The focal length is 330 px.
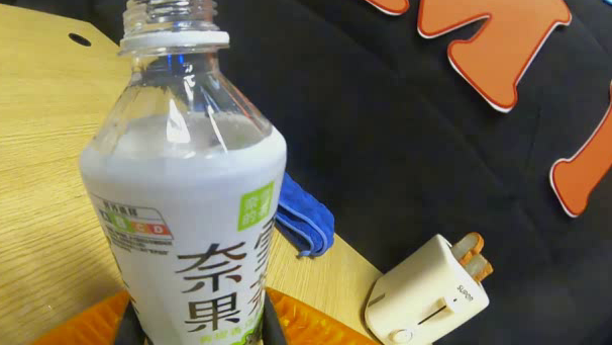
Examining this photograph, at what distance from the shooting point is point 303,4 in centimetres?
46.9

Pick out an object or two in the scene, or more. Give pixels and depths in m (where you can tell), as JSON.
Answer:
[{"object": "cream toaster", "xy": [426, 294], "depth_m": 0.361}, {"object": "water bottle", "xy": [188, 213]}]

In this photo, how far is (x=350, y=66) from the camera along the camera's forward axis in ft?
1.593

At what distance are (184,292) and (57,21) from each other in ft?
2.499

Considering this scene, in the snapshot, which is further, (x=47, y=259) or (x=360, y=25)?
(x=360, y=25)

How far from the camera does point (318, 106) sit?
0.515m

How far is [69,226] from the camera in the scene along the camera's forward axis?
0.195 meters

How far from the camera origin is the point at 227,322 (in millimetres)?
96

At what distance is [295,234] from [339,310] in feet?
0.429

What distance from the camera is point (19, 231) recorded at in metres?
0.155

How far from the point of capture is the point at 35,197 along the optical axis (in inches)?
7.34

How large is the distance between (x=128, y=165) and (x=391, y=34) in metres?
0.493

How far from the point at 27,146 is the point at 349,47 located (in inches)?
18.21

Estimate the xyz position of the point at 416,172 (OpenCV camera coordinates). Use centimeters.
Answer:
(18.3, 0.3, 51.2)

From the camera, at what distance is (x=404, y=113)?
1.606 feet

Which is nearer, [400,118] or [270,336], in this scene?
[270,336]

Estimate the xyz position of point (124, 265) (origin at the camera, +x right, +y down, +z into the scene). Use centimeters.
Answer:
(-5.0, 3.2, 8.0)

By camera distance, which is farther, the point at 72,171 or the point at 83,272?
the point at 72,171
